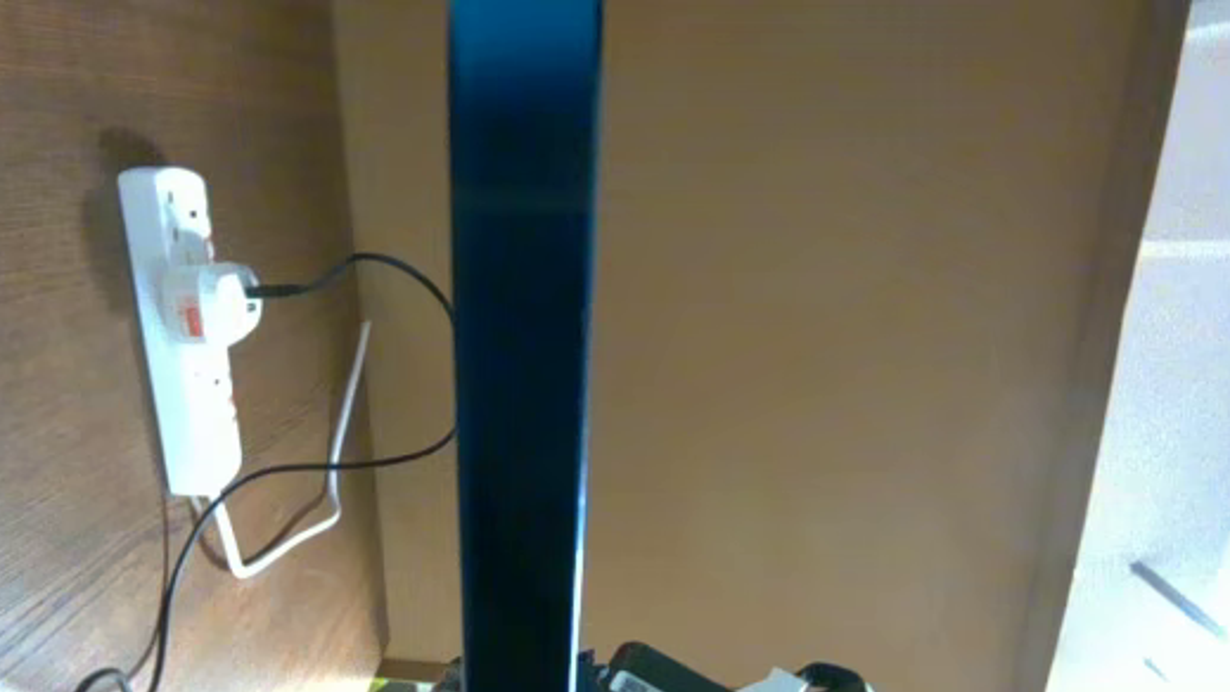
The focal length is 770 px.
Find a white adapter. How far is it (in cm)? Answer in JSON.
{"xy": [195, 309], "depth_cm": 44.8}
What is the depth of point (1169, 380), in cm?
227.9
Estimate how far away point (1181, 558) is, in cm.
244.4
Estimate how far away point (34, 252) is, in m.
0.384
